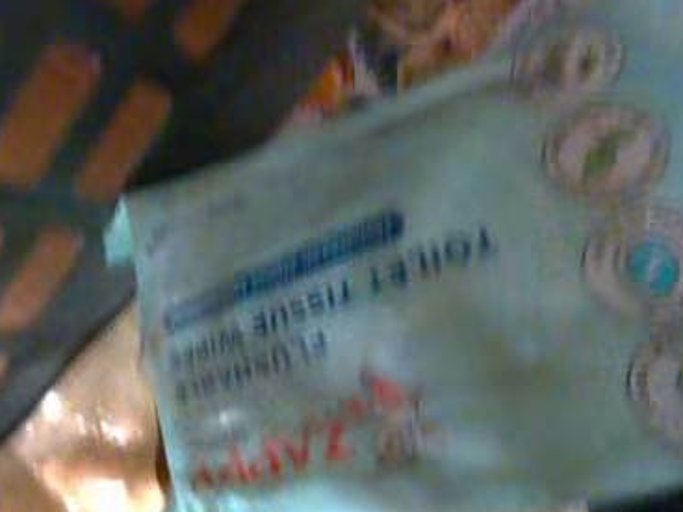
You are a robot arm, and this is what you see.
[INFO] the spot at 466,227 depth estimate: 3.2 inches
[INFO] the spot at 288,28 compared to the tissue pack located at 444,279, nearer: the tissue pack located at 444,279
